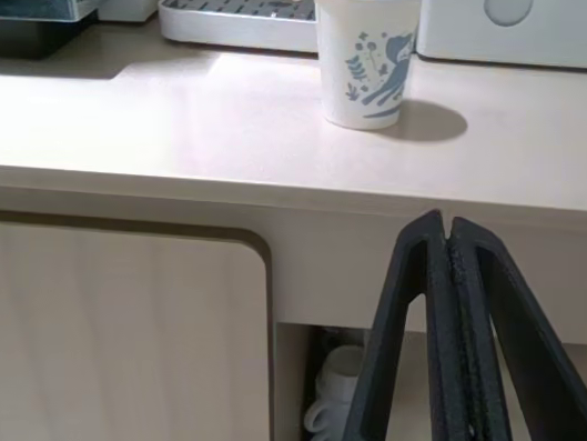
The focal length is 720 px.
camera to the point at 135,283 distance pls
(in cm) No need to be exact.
Around 46 cm
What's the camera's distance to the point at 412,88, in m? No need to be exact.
Around 0.56 m
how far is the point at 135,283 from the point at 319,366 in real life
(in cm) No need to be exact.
Around 37 cm
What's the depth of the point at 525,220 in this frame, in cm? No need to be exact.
Around 41 cm
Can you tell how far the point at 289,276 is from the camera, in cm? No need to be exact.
Around 46 cm
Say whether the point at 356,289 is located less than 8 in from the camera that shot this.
No
